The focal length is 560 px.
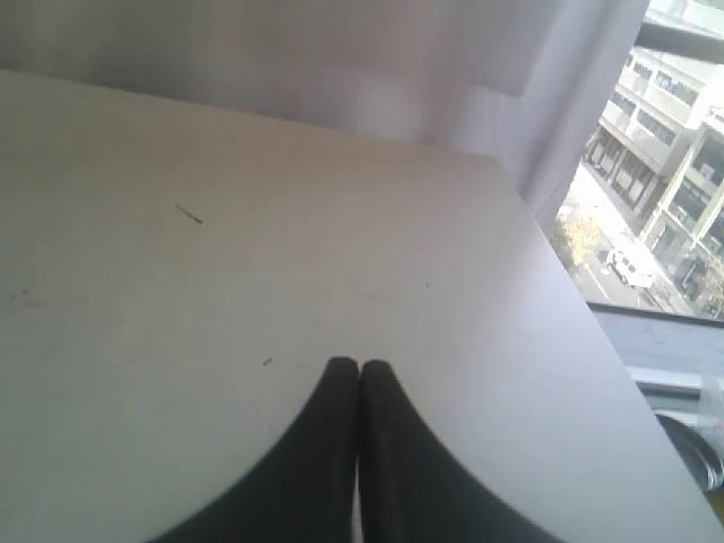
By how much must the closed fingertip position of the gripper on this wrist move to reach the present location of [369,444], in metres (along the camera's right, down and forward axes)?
(0.002, -0.002, -0.036)

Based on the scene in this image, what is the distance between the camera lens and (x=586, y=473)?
31.4 cm

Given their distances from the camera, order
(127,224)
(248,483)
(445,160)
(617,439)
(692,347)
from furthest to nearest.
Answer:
(692,347), (445,160), (127,224), (617,439), (248,483)

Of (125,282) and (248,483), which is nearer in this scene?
(248,483)

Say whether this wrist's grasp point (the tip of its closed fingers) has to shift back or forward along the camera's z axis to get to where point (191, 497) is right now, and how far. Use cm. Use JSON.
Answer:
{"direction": "forward", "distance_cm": 14.1}

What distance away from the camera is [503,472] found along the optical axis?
0.998 feet

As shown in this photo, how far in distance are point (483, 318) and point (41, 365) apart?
291mm

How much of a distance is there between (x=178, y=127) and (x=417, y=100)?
30.5 cm

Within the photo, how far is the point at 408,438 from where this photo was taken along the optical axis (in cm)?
8.3

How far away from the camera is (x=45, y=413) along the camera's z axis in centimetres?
28.5

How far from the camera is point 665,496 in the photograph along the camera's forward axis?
1.017ft

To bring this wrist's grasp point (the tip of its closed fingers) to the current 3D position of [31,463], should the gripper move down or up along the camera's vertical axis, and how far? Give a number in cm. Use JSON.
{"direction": "down", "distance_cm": 6.9}

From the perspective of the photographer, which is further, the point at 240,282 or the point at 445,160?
the point at 445,160

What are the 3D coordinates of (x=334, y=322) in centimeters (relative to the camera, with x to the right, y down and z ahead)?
(-1.8, 5.4, 38.5)

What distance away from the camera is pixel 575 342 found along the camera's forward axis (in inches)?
16.39

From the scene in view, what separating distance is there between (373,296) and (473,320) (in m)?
0.076

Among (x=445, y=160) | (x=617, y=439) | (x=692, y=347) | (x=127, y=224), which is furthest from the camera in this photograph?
(x=692, y=347)

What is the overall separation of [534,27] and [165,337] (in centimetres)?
58.8

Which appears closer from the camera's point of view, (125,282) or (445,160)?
(125,282)

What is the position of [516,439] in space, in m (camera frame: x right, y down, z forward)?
(0.090, 0.113, 0.325)

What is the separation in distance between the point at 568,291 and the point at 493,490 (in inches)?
8.98

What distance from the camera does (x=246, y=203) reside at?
1.663ft

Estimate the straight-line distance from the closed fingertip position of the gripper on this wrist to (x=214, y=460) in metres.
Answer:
0.190

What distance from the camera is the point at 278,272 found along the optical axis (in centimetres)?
42.5

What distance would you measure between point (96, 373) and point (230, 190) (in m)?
0.242

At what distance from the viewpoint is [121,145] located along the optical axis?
1.836ft

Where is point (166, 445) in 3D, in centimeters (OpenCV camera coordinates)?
(-9.7, 10.0, 28.1)
